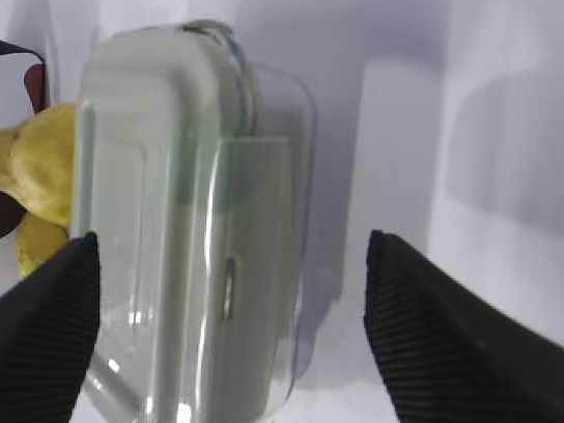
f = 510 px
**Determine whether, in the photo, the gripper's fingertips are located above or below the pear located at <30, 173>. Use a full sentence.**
The gripper's fingertips appear below the pear located at <30, 173> in the photo.

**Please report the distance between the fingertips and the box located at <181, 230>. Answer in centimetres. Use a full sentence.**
Distance from the claw tips to the box located at <181, 230> is estimated at 2.9cm.

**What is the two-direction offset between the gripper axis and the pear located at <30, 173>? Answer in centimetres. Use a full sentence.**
The in-plane displacement from the gripper axis to the pear located at <30, 173> amounts to 9.9cm to the left and 4.1cm down.

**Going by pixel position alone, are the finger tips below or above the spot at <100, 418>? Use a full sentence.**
In the image, the finger tips are above the spot at <100, 418>.

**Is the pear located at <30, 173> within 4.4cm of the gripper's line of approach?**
No

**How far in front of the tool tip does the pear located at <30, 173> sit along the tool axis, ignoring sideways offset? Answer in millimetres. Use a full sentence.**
Only counting the approach direction, the pear located at <30, 173> is forward of the fingertip plane by 137mm.

